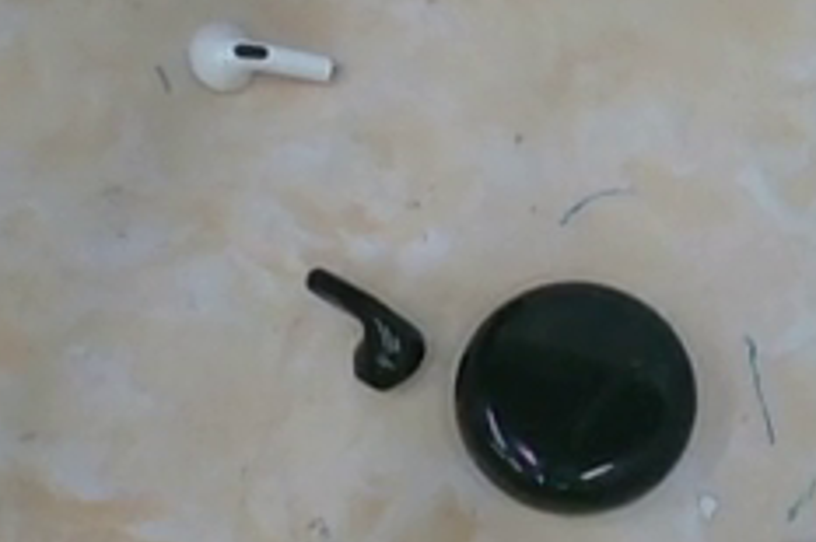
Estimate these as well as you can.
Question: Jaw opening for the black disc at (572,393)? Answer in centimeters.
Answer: 4.8 cm

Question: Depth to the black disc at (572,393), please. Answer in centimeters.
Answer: 27.7 cm

